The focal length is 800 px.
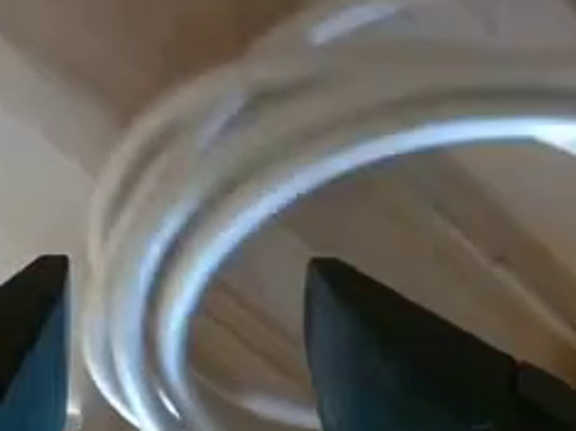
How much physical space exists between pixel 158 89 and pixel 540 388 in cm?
9.6

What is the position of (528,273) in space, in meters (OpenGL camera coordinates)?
(0.048, -0.012, -0.179)

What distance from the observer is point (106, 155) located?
0.522 feet

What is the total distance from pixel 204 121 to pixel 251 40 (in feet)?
0.068

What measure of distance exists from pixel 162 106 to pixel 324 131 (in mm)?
30

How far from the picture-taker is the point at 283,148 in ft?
0.424

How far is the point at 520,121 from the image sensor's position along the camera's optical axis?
0.130m

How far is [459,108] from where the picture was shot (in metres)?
0.129

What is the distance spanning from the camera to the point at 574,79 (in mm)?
129

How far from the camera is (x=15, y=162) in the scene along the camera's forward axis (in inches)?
6.31

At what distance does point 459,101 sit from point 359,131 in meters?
0.016

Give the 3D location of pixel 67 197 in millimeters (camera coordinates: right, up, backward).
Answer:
(-48, 4, -166)

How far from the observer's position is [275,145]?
5.10 inches

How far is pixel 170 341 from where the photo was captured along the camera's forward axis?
15.1 cm

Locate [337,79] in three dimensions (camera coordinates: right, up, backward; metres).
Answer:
(0.007, 0.022, -0.130)

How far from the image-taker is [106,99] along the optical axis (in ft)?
0.496
